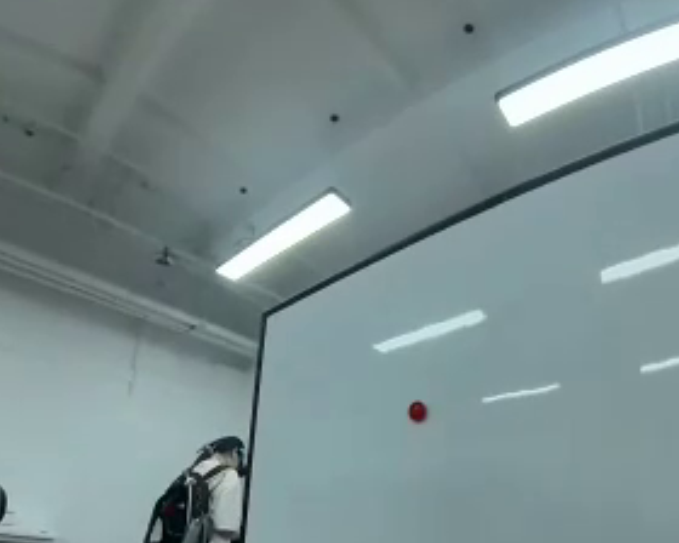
Operator: Of the magnet at (420,410) and the spot at pixel (98,536), which is a longer way from the camera?
Robot: Seen from the camera, of the magnet at (420,410) and the spot at pixel (98,536) the further one is the spot at pixel (98,536).
Operator: Is the distance from the camera to the spot at pixel (66,156) smaller than the distance from the camera to the spot at pixel (8,408)?
Robot: No
Operator: Find the distance between the spot at pixel (500,330) and the camera.
Robot: The range from the camera to the spot at pixel (500,330) is 0.48 m.
Operator: From the camera, how far is the spot at pixel (192,396)?
Robot: Measured from the camera, the spot at pixel (192,396) is 3.16 m away.
